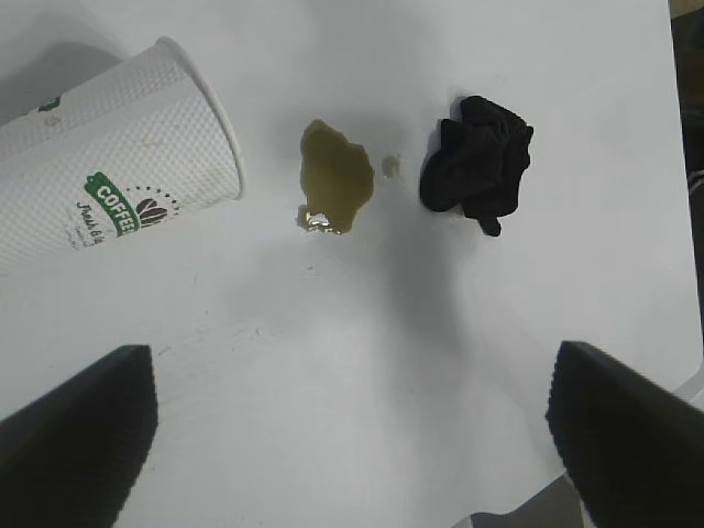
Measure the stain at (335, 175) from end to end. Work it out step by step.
Physical span ≈ 7.1 cm
Endpoints: (333, 232), (338, 132)
Span in pixels = √((338 − 333)² + (232 − 132)²) = 100 px
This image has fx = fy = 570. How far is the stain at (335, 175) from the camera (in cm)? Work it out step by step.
Depth = focal length × physical span ÷ span in pixels = 570 × 7.1 ÷ 100 = 40.5 cm
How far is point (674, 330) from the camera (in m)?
0.584
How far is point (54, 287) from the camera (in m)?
0.319
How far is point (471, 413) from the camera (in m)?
0.479
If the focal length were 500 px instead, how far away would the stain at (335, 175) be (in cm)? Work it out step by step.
Depth = focal length × physical span ÷ span in pixels = 500 × 7.1 ÷ 100 = 35.5 cm
